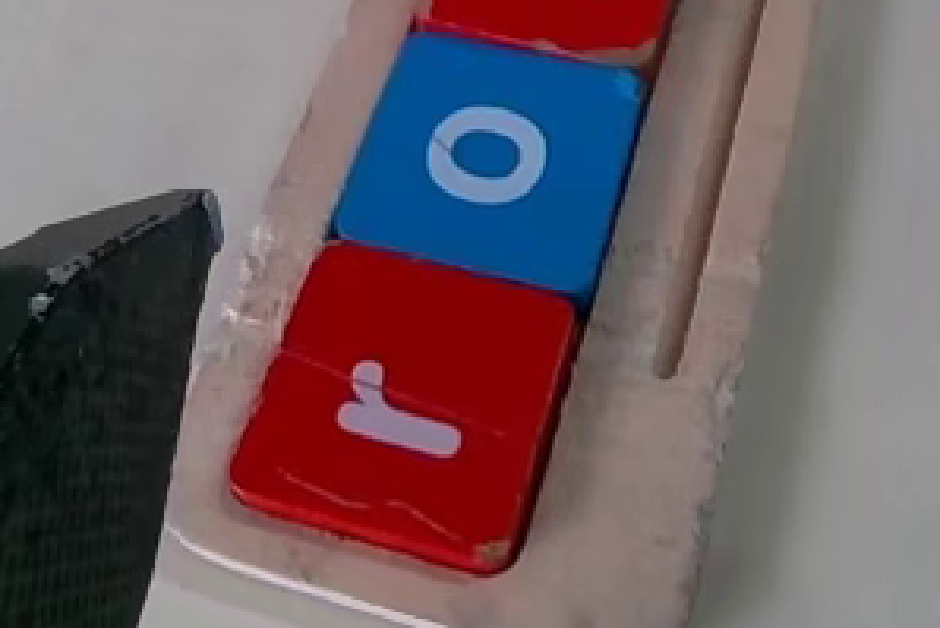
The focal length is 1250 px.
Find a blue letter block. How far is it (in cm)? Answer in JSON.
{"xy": [493, 156], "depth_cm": 15.0}
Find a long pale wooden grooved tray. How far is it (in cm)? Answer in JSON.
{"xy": [600, 588], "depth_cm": 13.0}
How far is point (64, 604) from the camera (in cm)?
7.2
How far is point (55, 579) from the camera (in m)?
0.071
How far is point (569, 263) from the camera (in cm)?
14.3
